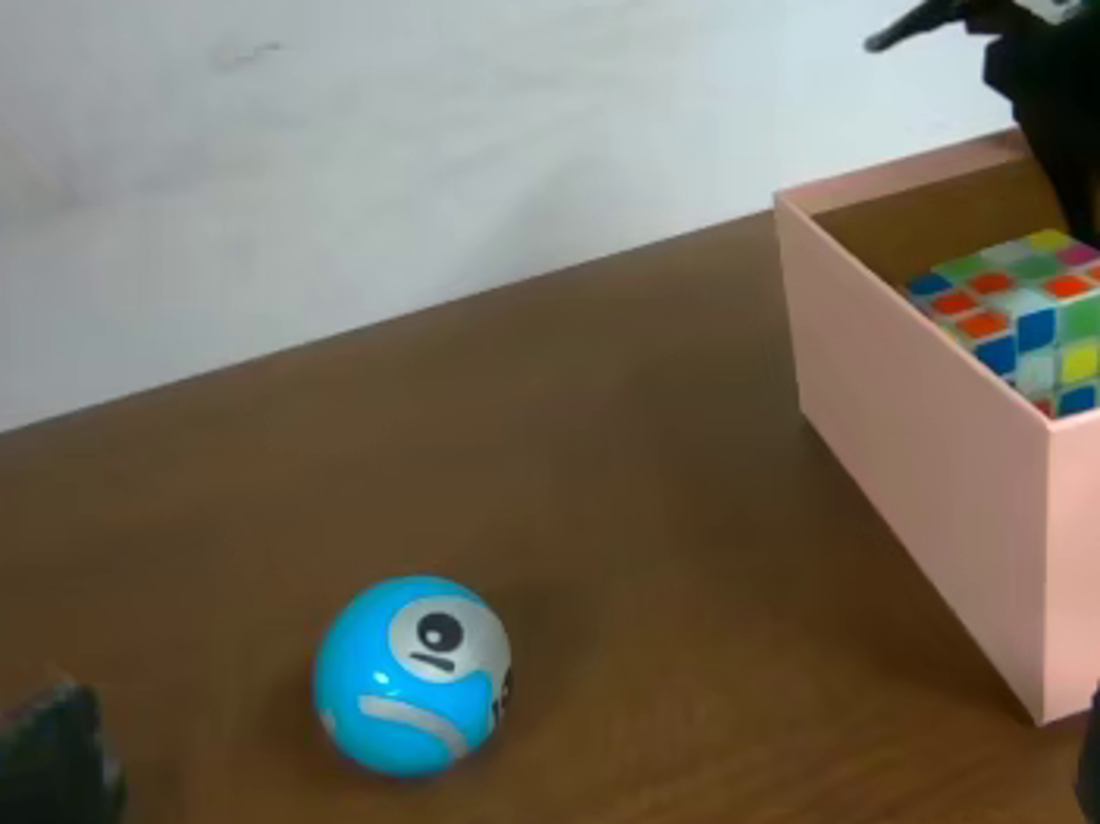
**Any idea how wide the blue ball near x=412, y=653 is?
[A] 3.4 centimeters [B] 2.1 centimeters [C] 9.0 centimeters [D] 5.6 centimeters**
[D] 5.6 centimeters

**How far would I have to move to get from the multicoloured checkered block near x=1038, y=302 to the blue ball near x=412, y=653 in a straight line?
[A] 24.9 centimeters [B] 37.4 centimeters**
[A] 24.9 centimeters

